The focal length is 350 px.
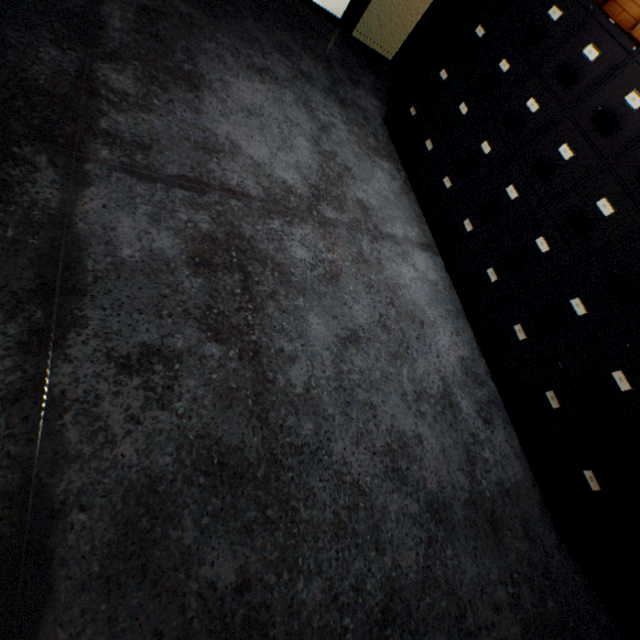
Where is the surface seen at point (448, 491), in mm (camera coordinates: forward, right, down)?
(1589, 567, 756)

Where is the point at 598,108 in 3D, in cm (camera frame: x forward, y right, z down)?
(181, 142, -108)

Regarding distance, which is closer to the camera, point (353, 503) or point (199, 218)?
point (353, 503)

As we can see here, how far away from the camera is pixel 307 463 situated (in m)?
1.28

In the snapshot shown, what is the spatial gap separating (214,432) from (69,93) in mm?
1513

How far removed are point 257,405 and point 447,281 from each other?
171 cm

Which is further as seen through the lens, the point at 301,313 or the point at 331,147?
the point at 331,147

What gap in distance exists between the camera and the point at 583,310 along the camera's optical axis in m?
1.83

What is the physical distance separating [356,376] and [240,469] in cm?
66

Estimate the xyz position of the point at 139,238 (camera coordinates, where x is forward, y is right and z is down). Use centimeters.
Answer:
(131, -68, -31)

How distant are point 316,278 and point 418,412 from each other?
2.66 ft

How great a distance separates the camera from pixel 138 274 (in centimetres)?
124

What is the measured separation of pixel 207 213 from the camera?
1.54 m

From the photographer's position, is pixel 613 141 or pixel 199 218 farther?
pixel 613 141

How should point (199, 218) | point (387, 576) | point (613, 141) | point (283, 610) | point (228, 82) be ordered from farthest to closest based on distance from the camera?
point (228, 82) > point (613, 141) > point (199, 218) > point (387, 576) > point (283, 610)

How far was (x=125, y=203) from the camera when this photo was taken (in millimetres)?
1337

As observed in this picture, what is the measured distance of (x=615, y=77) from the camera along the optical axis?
1.76 meters

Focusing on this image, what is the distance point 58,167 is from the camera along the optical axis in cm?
125

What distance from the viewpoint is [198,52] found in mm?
2058

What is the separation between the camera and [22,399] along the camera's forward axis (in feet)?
3.01

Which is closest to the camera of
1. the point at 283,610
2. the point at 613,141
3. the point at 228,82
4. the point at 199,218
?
the point at 283,610

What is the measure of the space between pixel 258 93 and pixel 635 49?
199 centimetres

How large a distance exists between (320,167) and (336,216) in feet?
1.28
